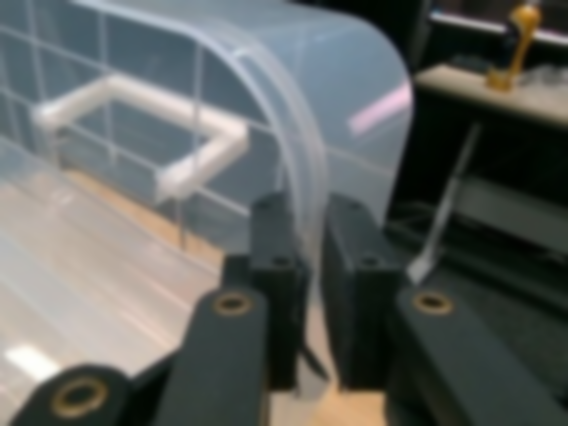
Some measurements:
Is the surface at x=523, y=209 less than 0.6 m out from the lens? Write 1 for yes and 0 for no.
0
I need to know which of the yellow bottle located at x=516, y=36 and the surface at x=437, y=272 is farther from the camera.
My answer is the surface at x=437, y=272.
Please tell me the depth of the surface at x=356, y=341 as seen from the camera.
It's about 0.08 m away.
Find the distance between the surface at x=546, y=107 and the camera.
1.00 m from the camera.
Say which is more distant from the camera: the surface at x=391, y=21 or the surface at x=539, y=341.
The surface at x=391, y=21 is further away.
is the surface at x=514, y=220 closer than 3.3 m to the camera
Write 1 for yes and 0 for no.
1
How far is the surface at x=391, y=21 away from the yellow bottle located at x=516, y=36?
About 0.75 m.
